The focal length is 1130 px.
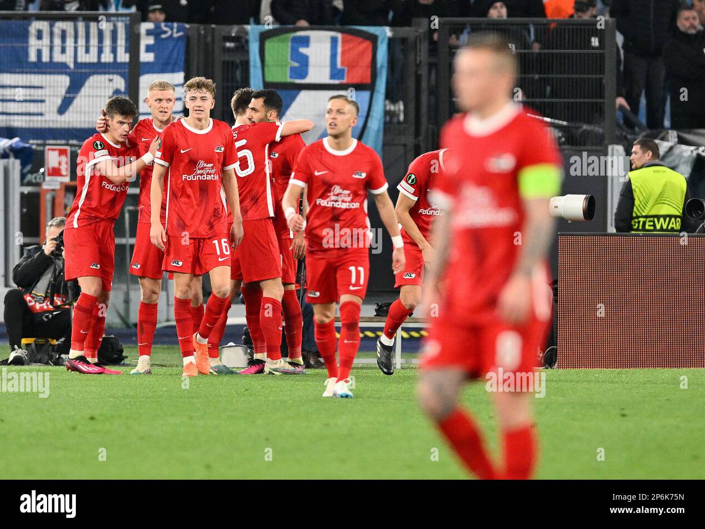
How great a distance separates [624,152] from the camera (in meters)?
14.2

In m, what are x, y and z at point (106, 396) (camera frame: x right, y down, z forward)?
(-1.65, 0.89, 7.59)

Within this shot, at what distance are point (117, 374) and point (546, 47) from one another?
23.0 feet

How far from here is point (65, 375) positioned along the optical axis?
30.3 ft

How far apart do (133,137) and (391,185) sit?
524cm

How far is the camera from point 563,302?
10.5 meters

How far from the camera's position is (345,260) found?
7.43m

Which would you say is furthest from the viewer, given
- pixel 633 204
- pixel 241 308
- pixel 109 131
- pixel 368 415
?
pixel 241 308

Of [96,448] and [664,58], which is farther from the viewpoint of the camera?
[664,58]

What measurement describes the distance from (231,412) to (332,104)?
2039 millimetres

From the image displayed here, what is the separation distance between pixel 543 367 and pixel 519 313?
6.90 meters

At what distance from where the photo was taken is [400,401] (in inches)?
292

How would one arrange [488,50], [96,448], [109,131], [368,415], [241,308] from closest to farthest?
[488,50] → [96,448] → [368,415] → [109,131] → [241,308]

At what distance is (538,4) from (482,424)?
33.1 feet

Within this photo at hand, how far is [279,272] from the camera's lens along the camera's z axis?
9.36 meters

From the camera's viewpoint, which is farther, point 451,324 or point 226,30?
point 226,30

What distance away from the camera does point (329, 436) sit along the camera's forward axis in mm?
5773

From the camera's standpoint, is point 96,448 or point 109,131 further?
point 109,131

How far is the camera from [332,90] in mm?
14312

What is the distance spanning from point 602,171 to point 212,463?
9.65m

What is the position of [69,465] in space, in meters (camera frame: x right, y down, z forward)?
(-1.26, 0.89, 5.02)

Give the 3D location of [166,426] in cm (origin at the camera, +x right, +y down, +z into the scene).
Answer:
(-102, 89, 618)

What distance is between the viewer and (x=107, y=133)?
9.50 meters
